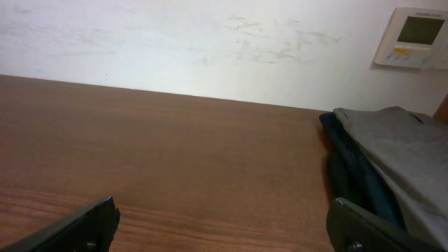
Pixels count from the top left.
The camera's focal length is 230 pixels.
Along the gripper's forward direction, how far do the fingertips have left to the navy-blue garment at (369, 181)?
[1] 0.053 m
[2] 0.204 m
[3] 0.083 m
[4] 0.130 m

2

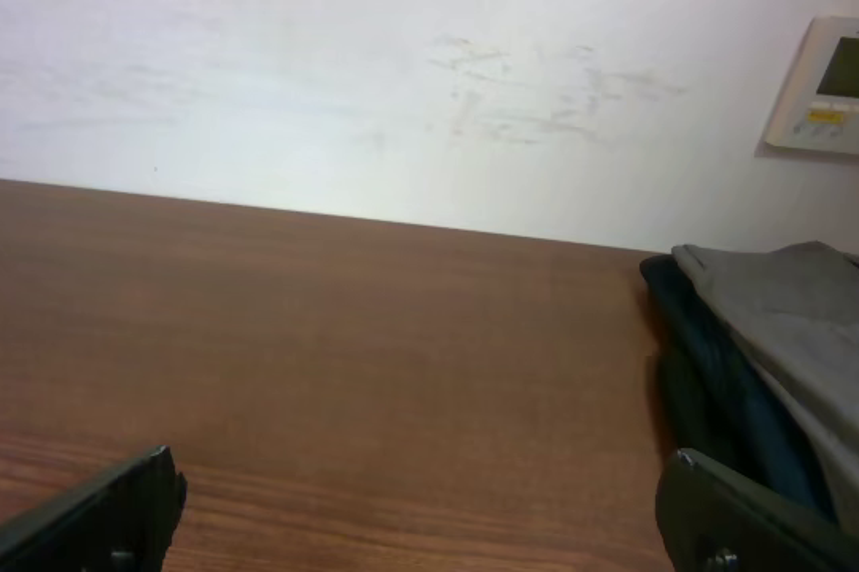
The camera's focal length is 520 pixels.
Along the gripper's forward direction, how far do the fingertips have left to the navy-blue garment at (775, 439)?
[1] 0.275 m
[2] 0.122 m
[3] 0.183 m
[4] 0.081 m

3

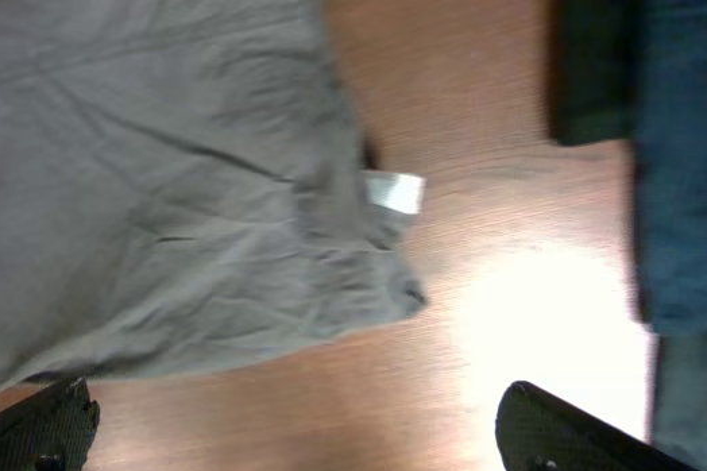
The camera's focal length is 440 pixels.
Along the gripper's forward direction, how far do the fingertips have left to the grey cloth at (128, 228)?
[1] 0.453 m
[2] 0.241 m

2

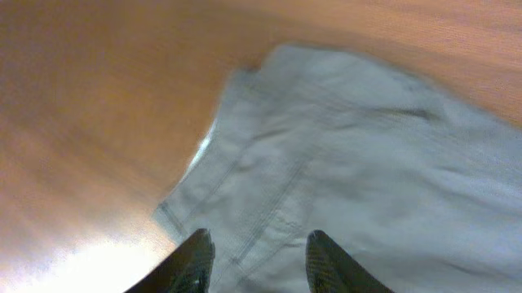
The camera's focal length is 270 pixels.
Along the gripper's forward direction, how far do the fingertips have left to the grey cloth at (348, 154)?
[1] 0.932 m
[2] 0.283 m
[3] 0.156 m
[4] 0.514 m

3

